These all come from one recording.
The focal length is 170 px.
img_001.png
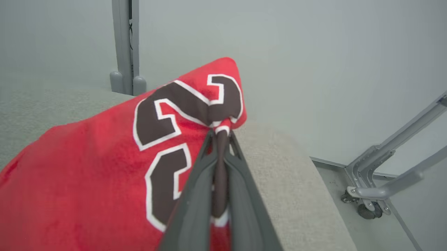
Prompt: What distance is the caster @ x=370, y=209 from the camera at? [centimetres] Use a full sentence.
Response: In camera coordinates, the caster @ x=370, y=209 has a depth of 66.2 centimetres.

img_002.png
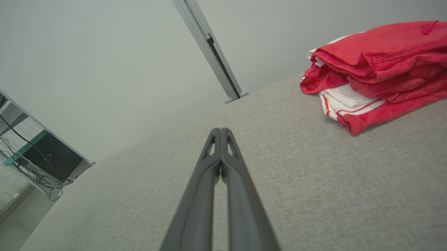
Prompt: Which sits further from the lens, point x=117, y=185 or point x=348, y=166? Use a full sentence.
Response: Between point x=117, y=185 and point x=348, y=166, the one that lies farther from the camera is point x=117, y=185.

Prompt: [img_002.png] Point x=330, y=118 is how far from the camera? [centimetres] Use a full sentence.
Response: From the lens, point x=330, y=118 is about 23.3 centimetres away.

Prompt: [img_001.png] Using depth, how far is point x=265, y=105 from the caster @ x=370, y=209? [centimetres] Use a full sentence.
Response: In the real scene, point x=265, y=105 and the caster @ x=370, y=209 are separated by 61.3 centimetres, point to point.

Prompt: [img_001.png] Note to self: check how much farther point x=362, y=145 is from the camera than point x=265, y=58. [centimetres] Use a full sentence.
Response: The extra depth of point x=362, y=145 over point x=265, y=58 is 24.5 centimetres.

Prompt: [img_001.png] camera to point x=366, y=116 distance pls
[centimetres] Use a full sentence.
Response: Seen from the camera, point x=366, y=116 lies at a depth of 63.2 centimetres.

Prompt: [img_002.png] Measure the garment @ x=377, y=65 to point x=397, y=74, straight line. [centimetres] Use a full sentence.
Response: Measured point to point, the garment @ x=377, y=65 and point x=397, y=74 are 2.0 centimetres apart.

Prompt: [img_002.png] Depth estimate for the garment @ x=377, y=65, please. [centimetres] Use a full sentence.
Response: The range from the camera to the garment @ x=377, y=65 is 17.8 centimetres.

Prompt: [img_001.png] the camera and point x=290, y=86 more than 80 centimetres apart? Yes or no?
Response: no

